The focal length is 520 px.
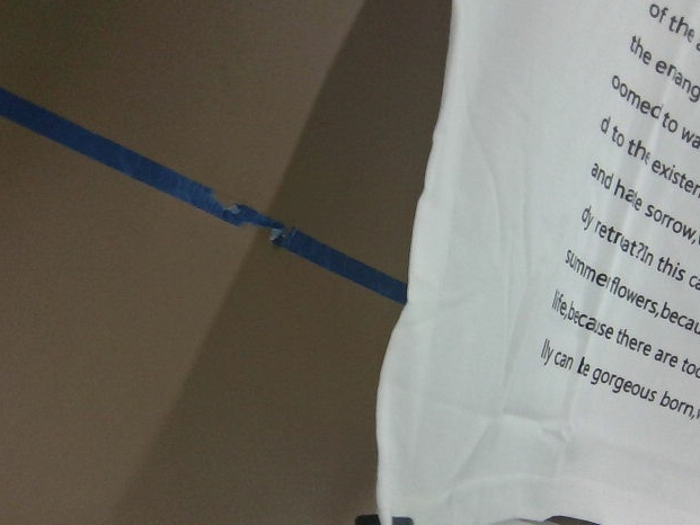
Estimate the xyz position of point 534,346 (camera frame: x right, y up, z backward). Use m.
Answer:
(0.086, -0.039, -0.243)

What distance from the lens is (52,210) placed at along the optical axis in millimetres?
215

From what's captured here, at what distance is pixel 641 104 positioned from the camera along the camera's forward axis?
25.2cm

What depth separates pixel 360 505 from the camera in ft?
0.868

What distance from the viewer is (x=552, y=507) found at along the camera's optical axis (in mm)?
262

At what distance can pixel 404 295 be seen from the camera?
256 millimetres

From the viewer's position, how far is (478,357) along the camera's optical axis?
21.9 cm

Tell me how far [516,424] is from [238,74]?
0.659 ft

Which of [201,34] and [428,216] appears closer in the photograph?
[428,216]

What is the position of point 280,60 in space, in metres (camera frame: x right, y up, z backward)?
(-0.031, 0.089, -0.231)

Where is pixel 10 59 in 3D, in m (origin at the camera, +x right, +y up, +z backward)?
(-0.134, 0.080, -0.206)

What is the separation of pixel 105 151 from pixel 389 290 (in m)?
0.139

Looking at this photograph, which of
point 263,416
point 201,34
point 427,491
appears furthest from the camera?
point 263,416

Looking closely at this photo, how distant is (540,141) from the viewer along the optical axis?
0.227 m

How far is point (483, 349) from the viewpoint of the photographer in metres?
0.220

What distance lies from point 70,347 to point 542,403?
21.4 cm

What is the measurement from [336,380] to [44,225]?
144 millimetres

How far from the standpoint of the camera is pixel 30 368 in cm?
21.8

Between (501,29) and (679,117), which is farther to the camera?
(679,117)

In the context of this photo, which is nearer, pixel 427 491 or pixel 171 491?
pixel 427 491

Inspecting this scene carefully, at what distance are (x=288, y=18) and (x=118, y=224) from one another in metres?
0.115

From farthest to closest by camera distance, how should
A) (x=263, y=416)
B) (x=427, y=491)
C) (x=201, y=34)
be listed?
(x=263, y=416), (x=201, y=34), (x=427, y=491)

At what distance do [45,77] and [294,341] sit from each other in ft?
0.498
